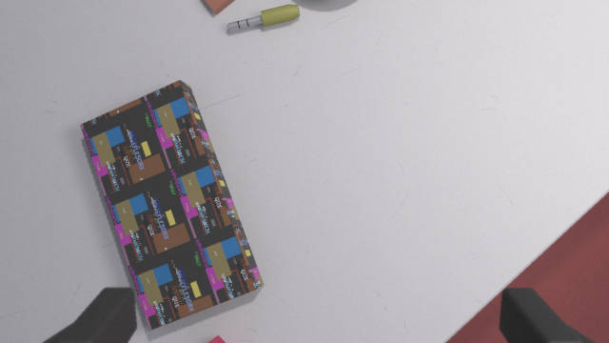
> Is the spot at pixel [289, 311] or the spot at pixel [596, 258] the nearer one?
spot at pixel [289, 311]
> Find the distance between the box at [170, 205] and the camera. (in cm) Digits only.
40.4
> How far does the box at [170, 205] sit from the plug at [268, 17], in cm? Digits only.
16.9
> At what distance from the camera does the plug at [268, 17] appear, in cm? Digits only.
41.5
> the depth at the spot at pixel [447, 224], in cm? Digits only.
39.3
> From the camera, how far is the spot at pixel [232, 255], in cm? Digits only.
39.3
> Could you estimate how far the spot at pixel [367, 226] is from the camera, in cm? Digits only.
40.3
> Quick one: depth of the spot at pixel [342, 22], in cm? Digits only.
41.8
